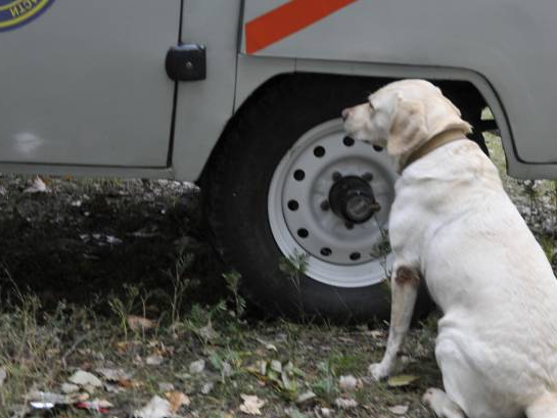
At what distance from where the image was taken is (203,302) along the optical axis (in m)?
4.57

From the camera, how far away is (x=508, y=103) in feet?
13.6

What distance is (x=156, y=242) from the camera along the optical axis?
542cm

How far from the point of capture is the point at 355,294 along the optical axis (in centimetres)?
437

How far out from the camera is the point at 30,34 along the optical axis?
386 cm

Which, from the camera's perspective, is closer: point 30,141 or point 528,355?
point 528,355

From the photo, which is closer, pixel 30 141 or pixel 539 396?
pixel 539 396

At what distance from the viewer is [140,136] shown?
4047 millimetres

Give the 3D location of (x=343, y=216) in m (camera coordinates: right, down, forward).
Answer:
(0.26, 0.03, 4.33)

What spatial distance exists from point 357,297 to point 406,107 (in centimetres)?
92

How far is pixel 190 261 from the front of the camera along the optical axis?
4285 millimetres

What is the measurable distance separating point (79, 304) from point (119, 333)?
343mm

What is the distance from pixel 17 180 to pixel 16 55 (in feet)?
8.68

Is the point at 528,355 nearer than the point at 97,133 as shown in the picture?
Yes

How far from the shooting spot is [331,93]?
13.8 feet

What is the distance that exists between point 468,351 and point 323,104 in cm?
122

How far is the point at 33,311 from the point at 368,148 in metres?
1.42

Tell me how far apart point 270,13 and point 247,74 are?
241 mm

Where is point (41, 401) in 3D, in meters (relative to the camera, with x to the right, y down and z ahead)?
(-0.75, 0.61, 3.55)

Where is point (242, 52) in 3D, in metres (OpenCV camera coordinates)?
(-0.13, -0.56, 3.97)

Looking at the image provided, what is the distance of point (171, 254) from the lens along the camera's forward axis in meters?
5.05
